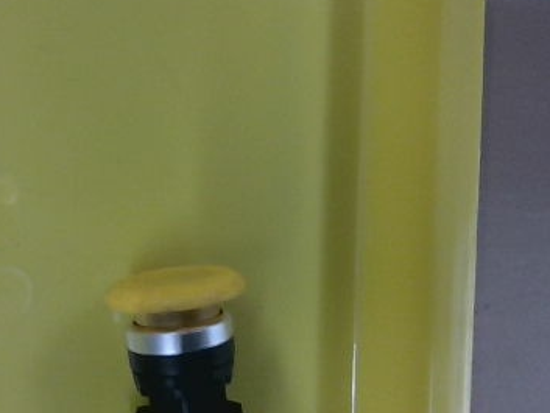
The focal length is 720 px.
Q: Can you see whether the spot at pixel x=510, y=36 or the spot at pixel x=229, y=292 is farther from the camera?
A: the spot at pixel x=510, y=36
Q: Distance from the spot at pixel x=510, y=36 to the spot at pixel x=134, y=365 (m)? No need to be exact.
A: around 0.16 m
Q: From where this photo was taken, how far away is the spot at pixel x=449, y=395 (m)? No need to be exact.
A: around 0.21 m
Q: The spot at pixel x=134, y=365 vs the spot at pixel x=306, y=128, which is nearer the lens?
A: the spot at pixel x=134, y=365
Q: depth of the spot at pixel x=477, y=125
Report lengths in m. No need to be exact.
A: around 0.21 m
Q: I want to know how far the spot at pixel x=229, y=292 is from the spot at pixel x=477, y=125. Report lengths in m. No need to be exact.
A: around 0.08 m
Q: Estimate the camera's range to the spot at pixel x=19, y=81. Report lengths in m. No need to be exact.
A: around 0.20 m
